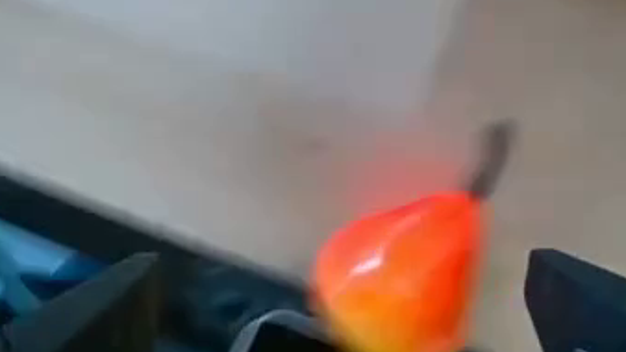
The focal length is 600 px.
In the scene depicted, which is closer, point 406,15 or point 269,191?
point 406,15

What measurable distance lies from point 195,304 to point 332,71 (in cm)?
7.3

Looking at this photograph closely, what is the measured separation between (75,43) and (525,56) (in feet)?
0.297

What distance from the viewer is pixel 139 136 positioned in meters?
0.135

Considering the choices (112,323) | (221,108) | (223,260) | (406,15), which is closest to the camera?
(112,323)

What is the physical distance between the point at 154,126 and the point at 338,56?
0.154 ft

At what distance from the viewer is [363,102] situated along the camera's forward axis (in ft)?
0.374

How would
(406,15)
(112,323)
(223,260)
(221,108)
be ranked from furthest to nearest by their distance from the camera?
(223,260) → (221,108) → (406,15) → (112,323)

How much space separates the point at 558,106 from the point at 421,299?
0.041 meters

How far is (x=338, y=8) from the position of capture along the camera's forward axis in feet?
0.345

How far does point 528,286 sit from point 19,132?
0.121 meters

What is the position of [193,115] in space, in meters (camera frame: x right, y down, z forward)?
(-0.026, -0.013, 0.128)

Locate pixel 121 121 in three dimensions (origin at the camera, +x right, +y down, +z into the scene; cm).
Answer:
(-4.3, -1.2, 13.4)

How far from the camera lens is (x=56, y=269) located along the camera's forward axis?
6.68 inches

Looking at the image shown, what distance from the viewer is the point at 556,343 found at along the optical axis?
9.8cm

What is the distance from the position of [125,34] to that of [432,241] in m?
0.074

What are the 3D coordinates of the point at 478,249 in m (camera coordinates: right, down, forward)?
(0.034, 0.015, 0.124)

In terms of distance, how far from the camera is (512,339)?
0.444 feet

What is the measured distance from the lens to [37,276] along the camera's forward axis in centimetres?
17.3

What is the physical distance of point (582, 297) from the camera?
0.090 meters

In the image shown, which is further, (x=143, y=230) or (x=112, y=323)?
(x=143, y=230)

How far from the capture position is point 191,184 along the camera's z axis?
13.9 centimetres

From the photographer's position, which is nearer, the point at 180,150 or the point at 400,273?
the point at 400,273
